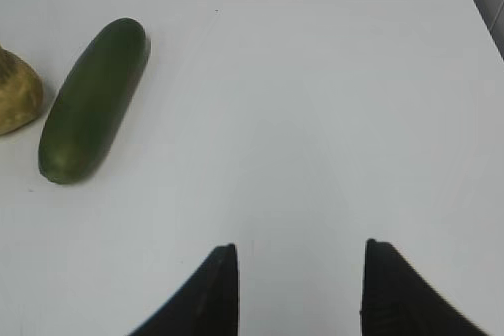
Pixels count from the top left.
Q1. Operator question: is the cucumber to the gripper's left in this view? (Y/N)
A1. Y

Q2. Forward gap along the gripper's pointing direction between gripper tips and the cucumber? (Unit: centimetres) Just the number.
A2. 29.0

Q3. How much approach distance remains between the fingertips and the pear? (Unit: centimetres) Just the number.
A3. 28.4

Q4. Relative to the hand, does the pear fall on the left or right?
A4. left

